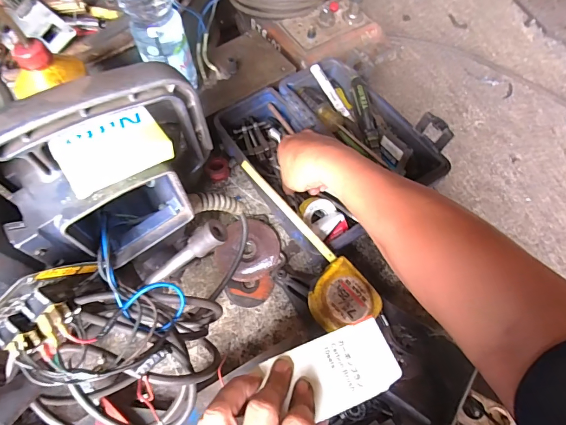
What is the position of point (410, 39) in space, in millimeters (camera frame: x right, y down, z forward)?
(392, -533, 1125)

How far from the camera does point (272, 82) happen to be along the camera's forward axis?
57.3 centimetres

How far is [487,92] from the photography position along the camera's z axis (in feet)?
3.381

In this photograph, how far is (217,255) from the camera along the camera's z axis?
523 millimetres

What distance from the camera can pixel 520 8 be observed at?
115.7cm

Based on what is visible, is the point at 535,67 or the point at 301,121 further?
the point at 535,67

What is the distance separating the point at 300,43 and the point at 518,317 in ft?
1.988

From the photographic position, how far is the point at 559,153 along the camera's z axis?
928 millimetres

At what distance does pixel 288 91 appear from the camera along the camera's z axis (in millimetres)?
571

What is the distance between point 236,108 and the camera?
557mm

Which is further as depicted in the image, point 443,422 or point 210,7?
point 210,7

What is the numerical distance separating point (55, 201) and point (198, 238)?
0.361ft

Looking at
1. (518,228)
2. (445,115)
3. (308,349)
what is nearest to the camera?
(308,349)

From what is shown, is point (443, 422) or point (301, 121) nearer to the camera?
point (443, 422)

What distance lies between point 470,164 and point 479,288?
74.5 centimetres

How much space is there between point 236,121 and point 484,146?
698 millimetres

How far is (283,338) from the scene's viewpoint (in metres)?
0.478

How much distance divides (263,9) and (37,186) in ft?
1.996

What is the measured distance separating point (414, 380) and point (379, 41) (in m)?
0.621

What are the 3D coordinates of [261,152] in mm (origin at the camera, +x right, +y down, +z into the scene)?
(-33, -92, 558)

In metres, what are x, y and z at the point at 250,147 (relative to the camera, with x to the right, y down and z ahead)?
(-0.051, -0.101, 0.559)

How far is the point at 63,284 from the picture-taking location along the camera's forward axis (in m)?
0.289

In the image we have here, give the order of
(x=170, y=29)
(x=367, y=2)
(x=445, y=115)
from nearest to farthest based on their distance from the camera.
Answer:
(x=170, y=29)
(x=445, y=115)
(x=367, y=2)
